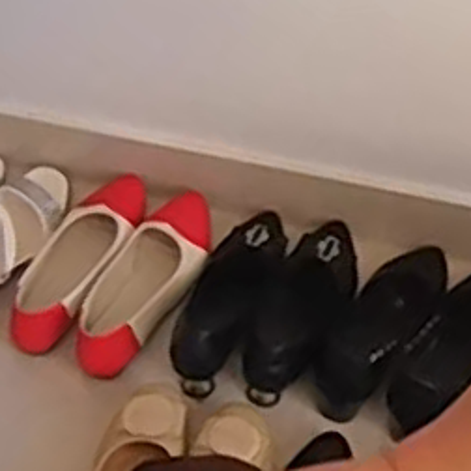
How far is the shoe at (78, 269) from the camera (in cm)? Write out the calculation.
Edge pixels: (134, 174), (18, 350)
Real size across the view ≈ 23.3 cm
Apparent size = √((134 - 18)² + (350 - 174)²) = 211 px
Focal length ≈ 1070 px
Distance = focal length · real size / apparent size = 1070 · 23.3 / 211 = 118.2 cm
